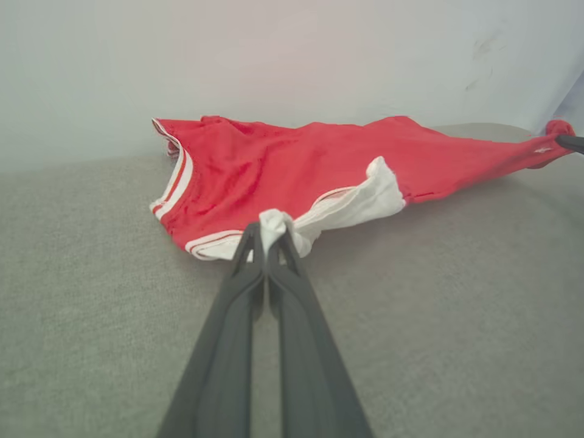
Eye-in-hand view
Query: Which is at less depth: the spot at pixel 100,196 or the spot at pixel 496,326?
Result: The spot at pixel 496,326.
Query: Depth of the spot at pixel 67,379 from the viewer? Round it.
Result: 6 inches.
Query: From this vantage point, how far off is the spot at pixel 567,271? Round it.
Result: 10 inches.
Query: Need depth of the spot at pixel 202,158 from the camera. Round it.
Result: 12 inches.
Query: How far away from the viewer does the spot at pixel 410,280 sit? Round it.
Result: 9 inches.
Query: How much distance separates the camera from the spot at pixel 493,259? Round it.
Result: 10 inches.
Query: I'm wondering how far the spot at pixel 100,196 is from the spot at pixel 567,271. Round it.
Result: 17 inches.
